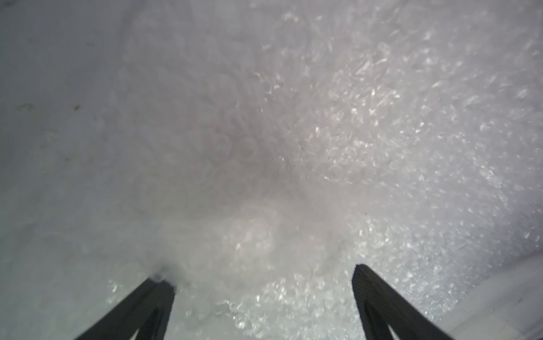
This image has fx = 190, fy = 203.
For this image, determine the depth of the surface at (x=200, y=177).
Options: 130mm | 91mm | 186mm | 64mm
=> 91mm
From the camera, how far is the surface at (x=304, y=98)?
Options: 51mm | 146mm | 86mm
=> 86mm
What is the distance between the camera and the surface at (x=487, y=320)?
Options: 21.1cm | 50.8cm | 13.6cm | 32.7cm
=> 21.1cm
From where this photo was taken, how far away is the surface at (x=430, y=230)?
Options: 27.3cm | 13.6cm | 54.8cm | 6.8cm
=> 13.6cm
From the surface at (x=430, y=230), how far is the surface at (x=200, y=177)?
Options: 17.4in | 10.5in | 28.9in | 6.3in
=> 6.3in
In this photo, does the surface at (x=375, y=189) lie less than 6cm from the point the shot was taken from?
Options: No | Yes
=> No
